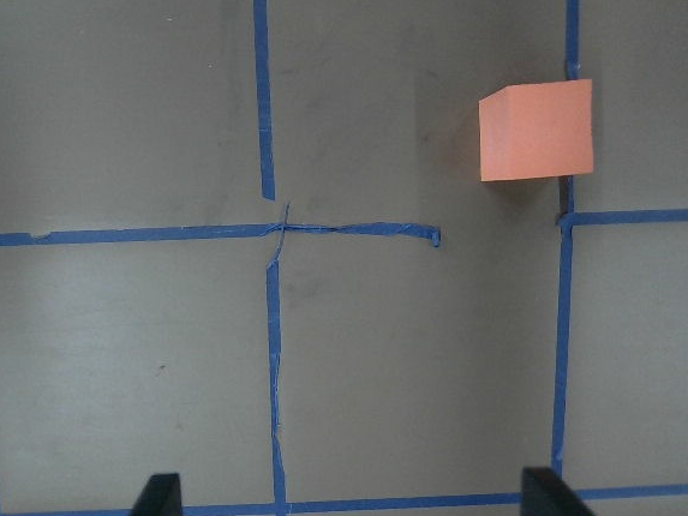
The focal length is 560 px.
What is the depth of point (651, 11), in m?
0.42
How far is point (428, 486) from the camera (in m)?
0.48
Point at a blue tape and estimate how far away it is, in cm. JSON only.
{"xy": [259, 35], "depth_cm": 41.8}
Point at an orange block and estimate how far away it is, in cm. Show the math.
Pixel: (534, 125)
Endpoints: (480, 134), (590, 126)
Apparent span = sqrt((590 - 480)^2 + (134 - 126)^2) = 110 px
Actual span: about 7.7 cm
Depth = focal length * actual span / apparent span = 560 * 7.7 / 110 = 39.2 cm
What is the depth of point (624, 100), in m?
0.43
